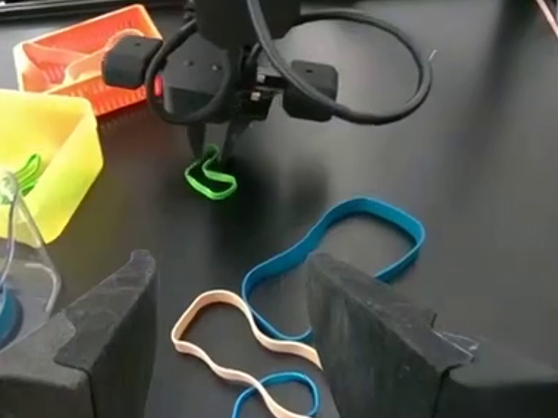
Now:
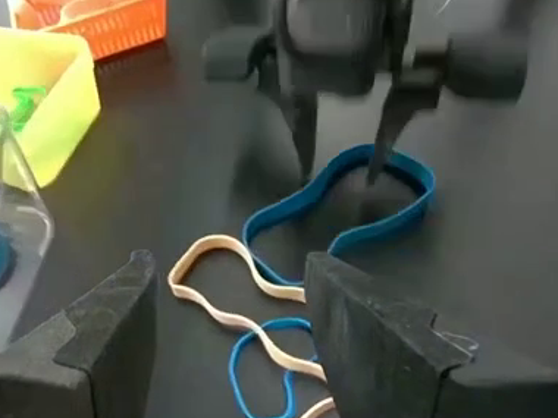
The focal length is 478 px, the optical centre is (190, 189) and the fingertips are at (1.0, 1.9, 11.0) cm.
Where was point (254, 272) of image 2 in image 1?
[253, 326]
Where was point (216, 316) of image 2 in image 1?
[217, 371]
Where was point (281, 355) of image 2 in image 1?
[280, 411]
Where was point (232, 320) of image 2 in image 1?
[233, 375]
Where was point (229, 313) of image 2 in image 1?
[229, 368]
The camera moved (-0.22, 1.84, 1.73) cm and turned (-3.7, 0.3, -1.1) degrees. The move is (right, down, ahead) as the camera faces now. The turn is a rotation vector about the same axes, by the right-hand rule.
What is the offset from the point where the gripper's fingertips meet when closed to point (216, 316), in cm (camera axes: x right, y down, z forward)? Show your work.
In image 1: (217, 371)
Lens distortion: small
With the camera's turn undone = (217, 371) rotated by (3.7, -0.3, 1.1) degrees = (211, 337)
Parallax in y = 337 − 316 = 21 px
Pixels from centre = 337 − 189 = 148 px
Depth = (focal length × move down − pixels from centre × move ahead) / parallax = (478 × 1.84 − 148 × 1.73) / 21 = (879.52 − 256.04) / 21 = 623.48 / 21 = 29.7 cm
Right of the camera = (x − centre x) × depth / focal length = (216 − 190) × 29.7 / 478 = 1.6 cm
Down from the camera = (y − centre y) × depth / focal length = (316 − 189) × 29.7 / 478 = 7.9 cm
Offset = (right, down, depth) − fingertips = (1.6, 7.9, 29.7) − (1.0, 1.9, 11.0) = (0.6, 6.0, 18.7) cm
Would closing now pinch that exact spot? no
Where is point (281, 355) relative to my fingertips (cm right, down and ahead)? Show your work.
In image 1: (280, 411)
Lens distortion: small
With the camera's turn undone = (280, 411) rotated by (3.7, -0.3, 1.1) degrees = (271, 376)
Parallax in y = 376 − 355 = 21 px
Pixels from centre = 376 − 189 = 187 px
Depth = (focal length × move down − pixels from centre × move ahead) / parallax = (478 × 1.84 − 187 × 1.73) / 21 = (879.52 − 323.51) / 21 = 556.01 / 21 = 26.5 cm
Right of the camera = (x − centre x) × depth / focal length = (281 − 190) × 26.5 / 478 = 5.0 cm
Down from the camera = (y − centre y) × depth / focal length = (355 − 189) × 26.5 / 478 = 9.2 cm
Offset = (right, down, depth) − fingertips = (5.0, 9.2, 26.5) − (1.0, 1.9, 11.0) = (4.0, 7.3, 15.5) cm
Would closing now pinch that exact spot? no
